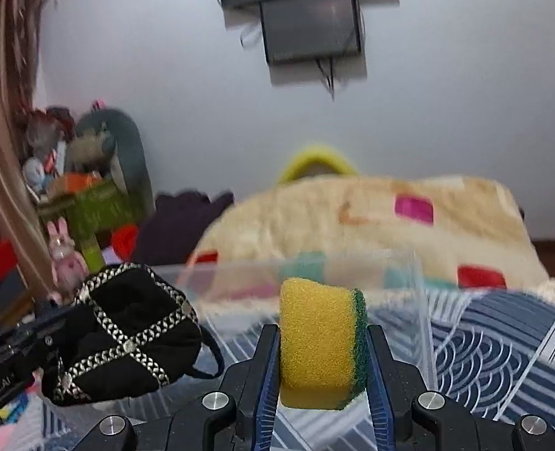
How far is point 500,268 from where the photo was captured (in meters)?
0.49

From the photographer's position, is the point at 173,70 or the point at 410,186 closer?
the point at 410,186

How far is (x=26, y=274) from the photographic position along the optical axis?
145.2 cm

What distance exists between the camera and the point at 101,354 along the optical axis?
17.2 centimetres

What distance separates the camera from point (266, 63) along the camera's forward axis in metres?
1.40

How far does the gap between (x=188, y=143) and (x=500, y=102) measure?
4.834ft

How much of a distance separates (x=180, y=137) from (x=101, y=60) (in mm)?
695

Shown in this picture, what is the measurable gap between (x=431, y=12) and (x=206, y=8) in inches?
38.80

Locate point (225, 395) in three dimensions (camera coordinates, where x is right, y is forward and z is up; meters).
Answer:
(-0.014, 0.077, -0.042)

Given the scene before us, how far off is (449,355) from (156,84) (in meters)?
1.74

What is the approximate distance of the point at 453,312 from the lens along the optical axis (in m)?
0.24

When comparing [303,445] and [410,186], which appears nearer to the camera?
[303,445]

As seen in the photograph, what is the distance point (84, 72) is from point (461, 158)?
80.30 inches

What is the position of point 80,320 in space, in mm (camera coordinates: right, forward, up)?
(-122, 179, -54)

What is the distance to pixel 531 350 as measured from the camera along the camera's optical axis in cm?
17.2

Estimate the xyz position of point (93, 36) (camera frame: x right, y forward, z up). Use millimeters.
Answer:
(-1064, 1518, 1069)

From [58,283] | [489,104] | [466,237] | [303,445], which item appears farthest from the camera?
[489,104]

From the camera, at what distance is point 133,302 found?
19.9cm

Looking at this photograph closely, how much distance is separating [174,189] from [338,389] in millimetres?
1796

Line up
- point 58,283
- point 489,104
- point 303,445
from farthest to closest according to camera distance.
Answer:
point 489,104 → point 58,283 → point 303,445

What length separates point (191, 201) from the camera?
962 millimetres

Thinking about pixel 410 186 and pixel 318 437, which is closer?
pixel 318 437

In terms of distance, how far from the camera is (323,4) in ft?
3.84
